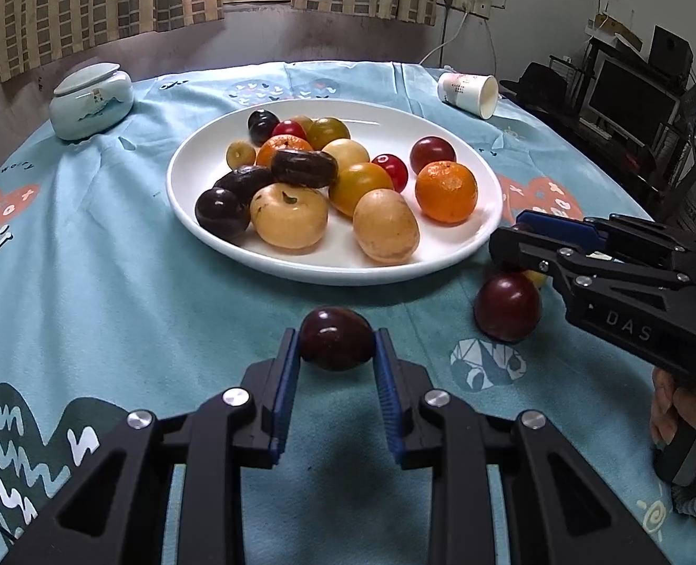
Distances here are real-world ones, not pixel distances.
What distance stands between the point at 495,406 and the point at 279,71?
1.748ft

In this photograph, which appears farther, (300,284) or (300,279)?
(300,284)

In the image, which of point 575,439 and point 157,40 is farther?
point 157,40

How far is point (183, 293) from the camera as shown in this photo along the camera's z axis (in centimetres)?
16.9

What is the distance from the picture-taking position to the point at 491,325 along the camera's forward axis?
164 millimetres

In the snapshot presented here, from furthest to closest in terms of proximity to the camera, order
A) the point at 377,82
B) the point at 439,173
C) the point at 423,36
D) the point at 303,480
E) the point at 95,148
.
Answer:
1. the point at 423,36
2. the point at 377,82
3. the point at 95,148
4. the point at 439,173
5. the point at 303,480

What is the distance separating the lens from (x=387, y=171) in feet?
0.722

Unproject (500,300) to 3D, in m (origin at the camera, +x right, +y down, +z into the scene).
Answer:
(0.080, 0.010, 0.157)

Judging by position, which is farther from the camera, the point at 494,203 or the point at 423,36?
the point at 423,36

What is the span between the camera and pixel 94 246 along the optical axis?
0.587ft

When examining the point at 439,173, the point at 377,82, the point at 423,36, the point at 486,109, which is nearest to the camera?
the point at 439,173

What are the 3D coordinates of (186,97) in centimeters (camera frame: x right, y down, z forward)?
(-22.8, -25.9, 36.1)

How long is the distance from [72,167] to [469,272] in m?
0.396

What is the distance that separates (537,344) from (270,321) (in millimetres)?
159

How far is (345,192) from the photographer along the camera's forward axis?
198mm

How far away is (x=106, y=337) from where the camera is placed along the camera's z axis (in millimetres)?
141

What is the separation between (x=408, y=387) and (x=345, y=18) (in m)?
1.124

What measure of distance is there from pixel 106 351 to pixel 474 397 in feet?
0.643

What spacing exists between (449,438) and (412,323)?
11.0cm

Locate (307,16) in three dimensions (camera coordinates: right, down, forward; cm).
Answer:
(-12.0, -83.3, 75.6)

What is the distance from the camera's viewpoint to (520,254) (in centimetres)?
14.4

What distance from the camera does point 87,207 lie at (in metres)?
0.202

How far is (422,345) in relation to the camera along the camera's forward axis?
0.167 metres
